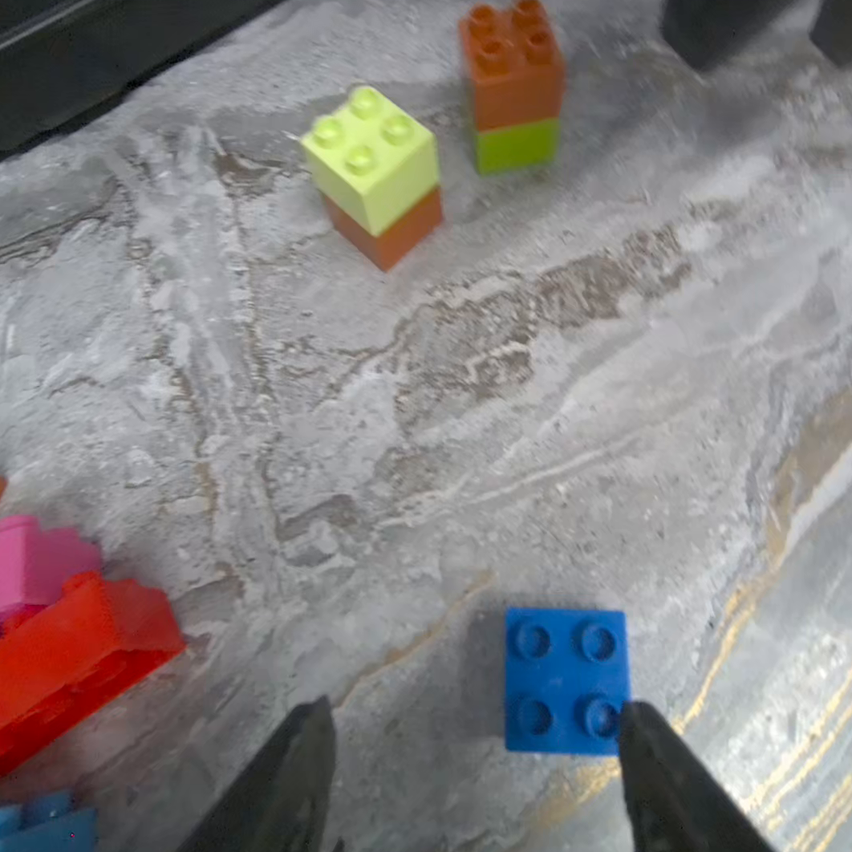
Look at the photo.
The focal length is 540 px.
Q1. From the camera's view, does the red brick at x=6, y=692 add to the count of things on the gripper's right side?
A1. No.

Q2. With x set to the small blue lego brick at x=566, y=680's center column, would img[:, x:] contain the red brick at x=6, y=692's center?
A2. No.

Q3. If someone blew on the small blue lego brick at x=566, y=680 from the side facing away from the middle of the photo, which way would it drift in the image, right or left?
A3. Left.

